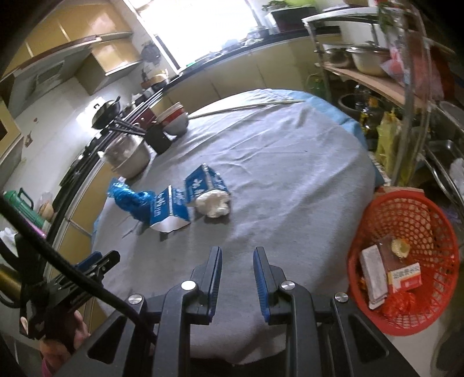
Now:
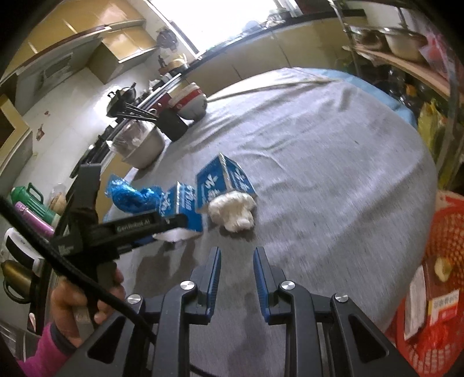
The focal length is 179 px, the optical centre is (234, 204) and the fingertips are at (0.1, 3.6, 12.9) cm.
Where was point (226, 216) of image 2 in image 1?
[209, 206]
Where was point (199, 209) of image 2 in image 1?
[188, 203]
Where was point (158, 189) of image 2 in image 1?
[152, 192]
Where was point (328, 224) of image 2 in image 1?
[281, 207]
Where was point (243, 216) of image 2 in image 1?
[221, 206]
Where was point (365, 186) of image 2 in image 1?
[308, 181]
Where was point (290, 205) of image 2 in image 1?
[254, 197]
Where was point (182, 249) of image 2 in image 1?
[174, 237]
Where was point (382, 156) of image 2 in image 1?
[324, 159]
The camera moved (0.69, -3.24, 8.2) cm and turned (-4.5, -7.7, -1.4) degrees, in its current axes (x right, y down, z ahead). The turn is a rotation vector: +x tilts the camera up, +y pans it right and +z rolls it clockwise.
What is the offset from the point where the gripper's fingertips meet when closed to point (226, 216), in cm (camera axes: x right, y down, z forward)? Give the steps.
Same point in image 1: (209, 206)
Lens distortion: small
With the camera's turn undone = (209, 206) rotated by (4.5, 7.7, 1.4) degrees = (233, 192)
Shift in y = 192 - 216 = -24 px
Pixels from centre = 192 - 204 = -12 px
Depth = (focal length × move down - pixels from centre × move ahead) / shift = (179 × (-3.24) - (-12) × 8.2) / (-24) = (-579.96 - (-98.4)) / (-24) = -481.56 / (-24) = 20.1 cm
Right of the camera = (x - centre x) × depth / focal length = (226 - 234) × 20.1 / 179 = -0.9 cm
Down from the camera = (y - centre y) × depth / focal length = (216 - 204) × 20.1 / 179 = 1.3 cm
From the fingertips = (right, down, depth) - fingertips = (-0.9, 1.3, 20.1) - (0.1, 3.6, 12.9) = (-1.0, -2.3, 7.2) cm
Between the fingers? no
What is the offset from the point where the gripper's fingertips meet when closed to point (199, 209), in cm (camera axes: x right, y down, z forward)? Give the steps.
Same point in image 1: (188, 203)
Lens distortion: small
With the camera's turn undone = (188, 203) rotated by (4.5, 7.7, 1.4) degrees = (213, 188)
Shift in y = 188 - 209 = -21 px
Pixels from centre = 188 - 204 = -16 px
Depth = (focal length × move down - pixels from centre × move ahead) / shift = (179 × (-3.24) - (-16) × 8.2) / (-21) = (-579.96 - (-131.2)) / (-21) = -448.76 / (-21) = 21.4 cm
Right of the camera = (x - centre x) × depth / focal length = (199 - 234) × 21.4 / 179 = -4.2 cm
Down from the camera = (y - centre y) × depth / focal length = (209 - 204) × 21.4 / 179 = 0.6 cm
From the fingertips = (right, down, depth) - fingertips = (-4.2, 0.6, 21.4) - (0.1, 3.6, 12.9) = (-4.3, -3.0, 8.5) cm
Between the fingers? no
